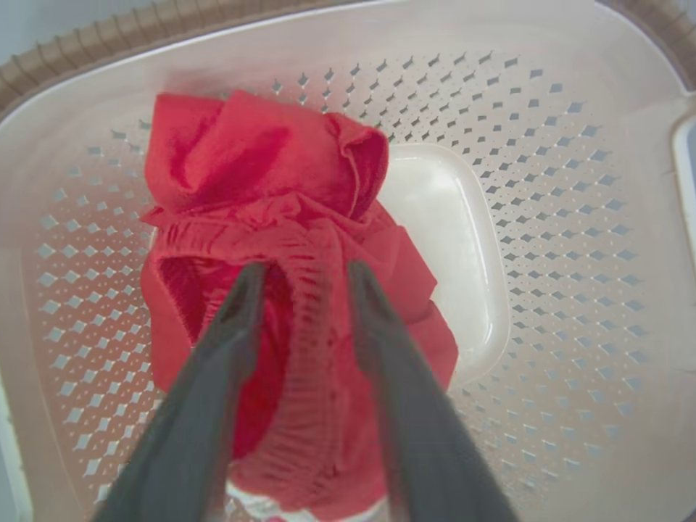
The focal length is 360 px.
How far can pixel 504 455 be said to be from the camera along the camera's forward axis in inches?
8.58

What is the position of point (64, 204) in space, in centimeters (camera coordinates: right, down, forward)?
(-12.5, -2.5, 14.3)

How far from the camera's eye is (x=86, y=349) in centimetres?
15.5

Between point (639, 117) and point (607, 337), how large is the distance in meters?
0.12

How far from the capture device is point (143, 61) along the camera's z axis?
4.70 inches

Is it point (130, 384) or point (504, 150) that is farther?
point (504, 150)

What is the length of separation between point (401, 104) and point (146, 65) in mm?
135

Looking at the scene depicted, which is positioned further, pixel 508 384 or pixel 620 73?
pixel 508 384

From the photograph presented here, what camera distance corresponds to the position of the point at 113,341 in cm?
17.1

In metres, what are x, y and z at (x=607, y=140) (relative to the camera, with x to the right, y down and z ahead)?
(0.133, -0.062, 0.190)

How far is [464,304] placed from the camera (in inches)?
11.62

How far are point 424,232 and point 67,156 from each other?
234 millimetres

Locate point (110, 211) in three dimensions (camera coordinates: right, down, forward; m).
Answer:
(-0.120, -0.025, 0.167)

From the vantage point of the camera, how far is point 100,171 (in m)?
0.15

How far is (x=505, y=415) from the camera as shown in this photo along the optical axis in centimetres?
24.8

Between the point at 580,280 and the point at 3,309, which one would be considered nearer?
the point at 3,309

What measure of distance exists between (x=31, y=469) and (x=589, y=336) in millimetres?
290

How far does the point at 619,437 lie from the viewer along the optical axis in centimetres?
19.4

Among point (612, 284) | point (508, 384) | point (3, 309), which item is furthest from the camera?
point (508, 384)

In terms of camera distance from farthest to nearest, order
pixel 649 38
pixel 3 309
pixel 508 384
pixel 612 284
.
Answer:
pixel 508 384 → pixel 612 284 → pixel 649 38 → pixel 3 309

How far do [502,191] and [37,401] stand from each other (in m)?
0.30

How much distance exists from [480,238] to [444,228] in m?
0.03

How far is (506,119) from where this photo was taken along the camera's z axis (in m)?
0.22
